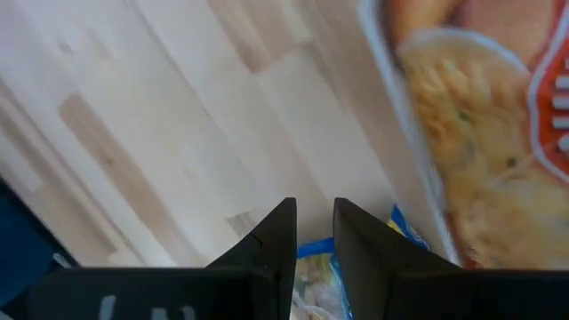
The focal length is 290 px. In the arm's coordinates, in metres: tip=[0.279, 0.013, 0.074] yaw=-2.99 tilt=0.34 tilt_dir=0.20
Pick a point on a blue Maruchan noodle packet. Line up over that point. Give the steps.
Blue Maruchan noodle packet: at (318, 293)
Where the gripper would land: (346, 147)
Gap right in the image ≈ -0.009 m
Gap up in the image ≈ -0.111 m
Image right, in the arm's axes = (cos(yaw), sin(yaw)) = (cos(-2.99), sin(-2.99)) = (-0.989, -0.151)
Image up, in the arm's axes = (-sin(yaw), cos(yaw)) = (0.151, -0.989)
Move = gap right × image right + gap up × image up = -0.009 × (-0.989, -0.151) + (-0.111) × (0.151, -0.989) = (-0.008, 0.111) m
New position = tip + move = (0.279, 0.013) + (-0.008, 0.111) = (0.271, 0.124) m
Length of the move = √((-0.008)² + 0.111²) = 0.111 m
Lined up before the move (within 0.02 m)? 0.111 ≥ 0.02, so no
